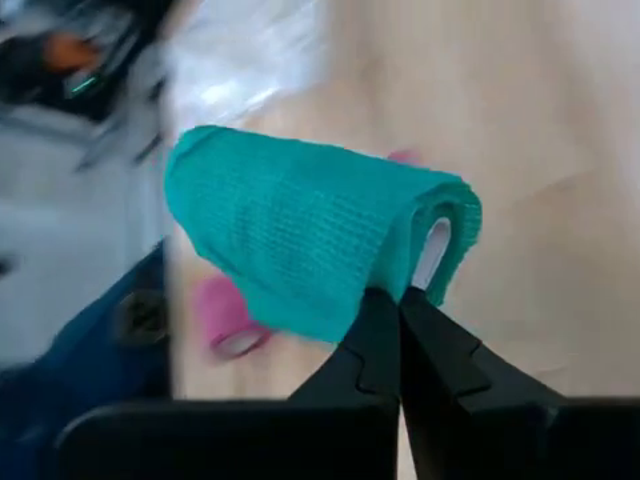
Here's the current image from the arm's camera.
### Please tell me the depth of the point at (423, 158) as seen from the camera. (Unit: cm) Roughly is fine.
Close to 25 cm.

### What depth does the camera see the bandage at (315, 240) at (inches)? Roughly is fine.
It's 4 in away.

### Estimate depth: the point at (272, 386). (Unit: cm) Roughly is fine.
I'd estimate 33 cm.

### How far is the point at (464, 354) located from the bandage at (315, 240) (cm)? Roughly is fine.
Roughly 5 cm in a straight line.

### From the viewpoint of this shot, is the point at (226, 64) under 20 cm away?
No

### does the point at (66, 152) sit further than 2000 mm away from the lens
Yes

